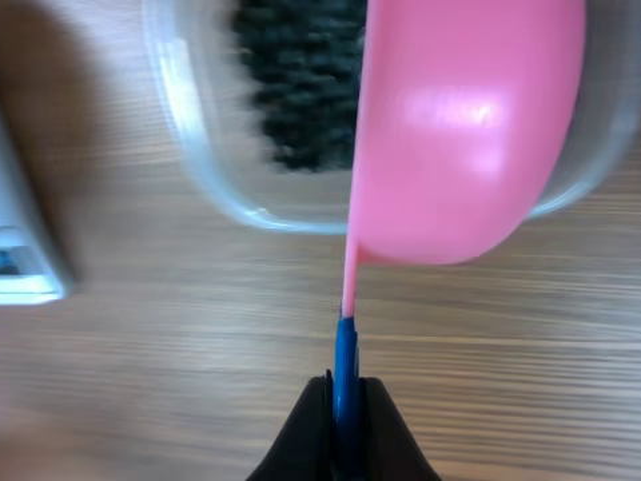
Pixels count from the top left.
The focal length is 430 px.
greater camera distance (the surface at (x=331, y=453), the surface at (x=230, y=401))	The surface at (x=230, y=401).
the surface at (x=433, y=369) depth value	27.4 cm.
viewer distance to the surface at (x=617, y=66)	18.3 cm.
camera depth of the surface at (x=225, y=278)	29.2 cm.
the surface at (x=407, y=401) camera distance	29.0 cm.
